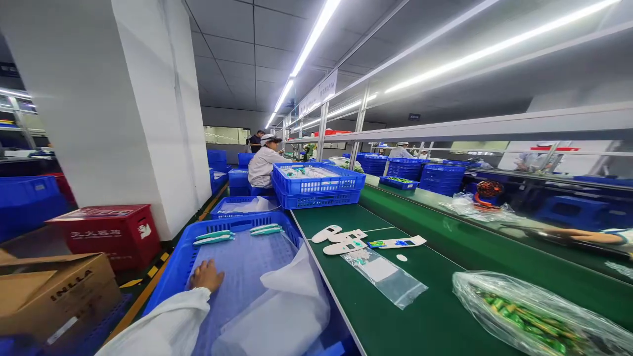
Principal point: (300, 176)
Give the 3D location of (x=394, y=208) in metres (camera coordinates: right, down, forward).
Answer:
(0.440, 0.201, 0.716)

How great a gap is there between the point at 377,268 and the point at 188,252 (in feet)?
1.647

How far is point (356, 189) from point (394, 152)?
4.553ft

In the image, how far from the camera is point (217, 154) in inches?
55.05

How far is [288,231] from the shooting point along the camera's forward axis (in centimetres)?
59.6

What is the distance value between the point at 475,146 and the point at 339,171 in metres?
1.575

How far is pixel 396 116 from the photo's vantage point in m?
1.832

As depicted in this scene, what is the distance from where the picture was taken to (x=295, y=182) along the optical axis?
568 millimetres

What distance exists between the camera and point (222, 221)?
55.1 cm

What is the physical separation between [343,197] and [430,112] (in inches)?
64.52

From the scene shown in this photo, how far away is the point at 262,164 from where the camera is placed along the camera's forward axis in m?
1.114

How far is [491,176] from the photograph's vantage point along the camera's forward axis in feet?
4.157

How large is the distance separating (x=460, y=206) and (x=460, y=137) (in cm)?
147.0

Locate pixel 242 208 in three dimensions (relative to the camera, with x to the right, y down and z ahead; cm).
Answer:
(-35.9, 26.2, 95.0)

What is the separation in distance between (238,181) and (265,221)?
71.6 centimetres

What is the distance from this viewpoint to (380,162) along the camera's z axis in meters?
1.959

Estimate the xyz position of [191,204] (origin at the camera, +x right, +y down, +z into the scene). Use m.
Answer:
(-0.636, 0.222, 0.893)

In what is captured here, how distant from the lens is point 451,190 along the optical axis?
4.385 feet
